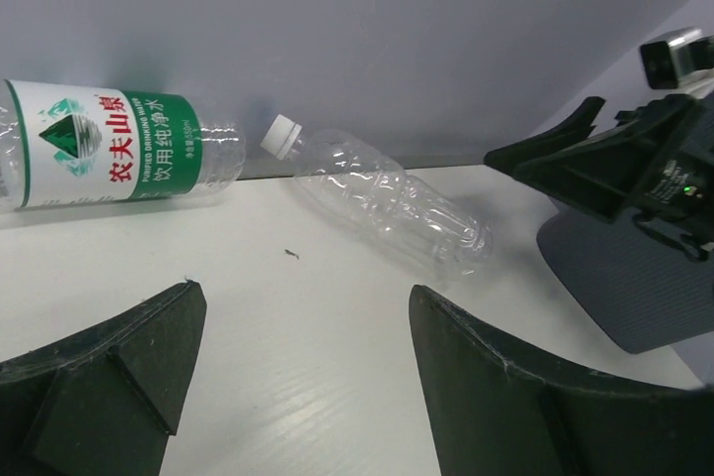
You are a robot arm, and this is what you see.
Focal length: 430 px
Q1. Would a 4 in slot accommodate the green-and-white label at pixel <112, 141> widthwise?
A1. yes

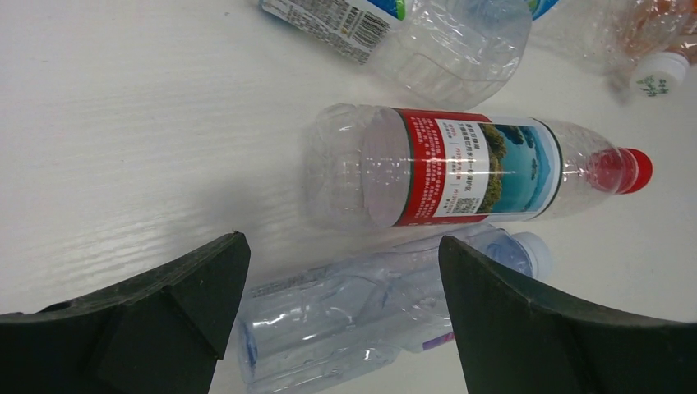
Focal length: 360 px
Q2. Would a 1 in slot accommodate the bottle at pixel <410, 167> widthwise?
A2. no

